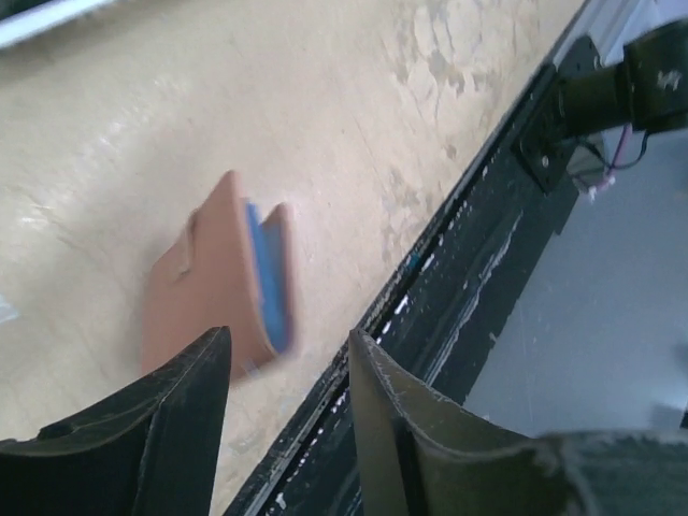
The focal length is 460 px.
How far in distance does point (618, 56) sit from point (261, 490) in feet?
2.10

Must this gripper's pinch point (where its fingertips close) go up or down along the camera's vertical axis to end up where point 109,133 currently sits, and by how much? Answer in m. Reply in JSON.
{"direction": "up", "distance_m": 0.095}

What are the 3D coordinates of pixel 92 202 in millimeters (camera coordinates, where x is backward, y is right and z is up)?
(-244, -138, 30)

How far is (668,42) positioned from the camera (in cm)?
39.0

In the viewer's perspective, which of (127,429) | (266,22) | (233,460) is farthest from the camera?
(266,22)

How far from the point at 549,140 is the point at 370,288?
0.874 ft

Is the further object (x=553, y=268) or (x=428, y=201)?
(x=553, y=268)

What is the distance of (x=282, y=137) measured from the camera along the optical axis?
0.32m

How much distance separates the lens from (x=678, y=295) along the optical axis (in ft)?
2.20

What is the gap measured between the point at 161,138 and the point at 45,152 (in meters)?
0.06

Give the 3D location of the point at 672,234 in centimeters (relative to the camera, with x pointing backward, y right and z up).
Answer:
(-66.2, 45.0, 3.2)

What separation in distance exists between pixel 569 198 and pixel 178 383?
0.51 meters

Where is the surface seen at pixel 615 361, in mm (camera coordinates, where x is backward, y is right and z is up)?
(-565, 320, -123)

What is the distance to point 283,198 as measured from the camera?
1.033 ft

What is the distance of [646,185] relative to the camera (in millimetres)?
622

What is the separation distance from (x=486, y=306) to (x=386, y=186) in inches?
5.91

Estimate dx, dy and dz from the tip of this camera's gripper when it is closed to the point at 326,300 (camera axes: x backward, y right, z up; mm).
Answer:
(-187, 5, -5)

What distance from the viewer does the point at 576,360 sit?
515mm

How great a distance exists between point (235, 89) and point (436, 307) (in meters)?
0.23

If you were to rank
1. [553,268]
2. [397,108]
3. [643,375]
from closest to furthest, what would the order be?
[397,108], [553,268], [643,375]

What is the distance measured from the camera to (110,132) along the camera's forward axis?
9.84 inches

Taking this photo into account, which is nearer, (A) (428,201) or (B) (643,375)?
(A) (428,201)

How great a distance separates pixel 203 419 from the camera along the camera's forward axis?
0.11 meters

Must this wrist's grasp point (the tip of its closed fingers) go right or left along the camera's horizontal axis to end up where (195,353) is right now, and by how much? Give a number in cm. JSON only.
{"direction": "left", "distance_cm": 1.9}

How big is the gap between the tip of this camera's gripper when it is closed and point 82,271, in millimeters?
156

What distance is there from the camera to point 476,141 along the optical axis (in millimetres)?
437

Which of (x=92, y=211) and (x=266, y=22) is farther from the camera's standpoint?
(x=266, y=22)
